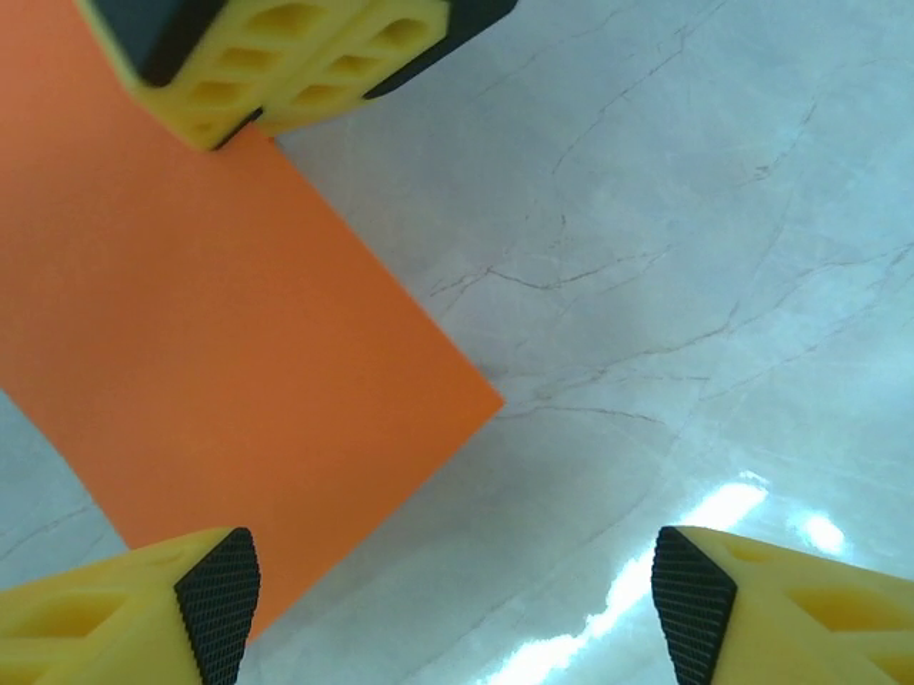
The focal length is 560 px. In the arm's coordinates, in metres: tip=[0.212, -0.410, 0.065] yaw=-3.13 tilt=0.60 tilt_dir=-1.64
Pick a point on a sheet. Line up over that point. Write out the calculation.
Sheet: at (202, 344)
Where the gripper would land: (442, 514)
Gap right in the picture ≈ -0.055 m
Gap up in the picture ≈ 0.040 m
Picture right, in the arm's axes = (cos(yaw), sin(yaw)) = (cos(-3.13), sin(-3.13)) = (-1.000, -0.012)
Picture up, in the arm's axes = (-sin(yaw), cos(yaw)) = (0.012, -1.000)
Move = gap right × picture right + gap up × picture up = -0.055 × (-1.000, -0.012) + 0.040 × (0.012, -1.000) = (0.055, -0.039) m
Goal = tip + move = (0.212, -0.410) + (0.055, -0.039) = (0.267, -0.449) m
Length of the move = √(0.055² + (-0.039)²) = 0.067 m
Lined up already (within 0.02 m)? 0.067 ≥ 0.02, so no
